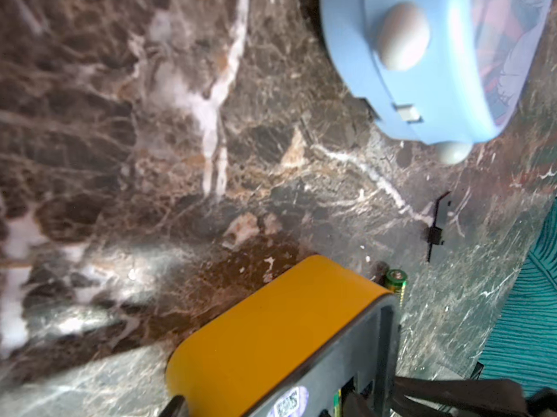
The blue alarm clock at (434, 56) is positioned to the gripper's right.
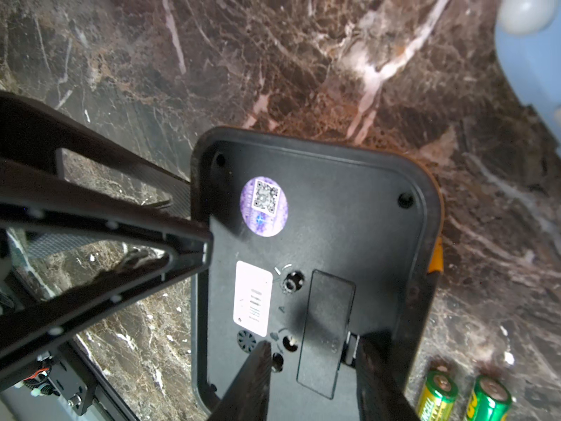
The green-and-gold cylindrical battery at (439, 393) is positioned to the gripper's right.
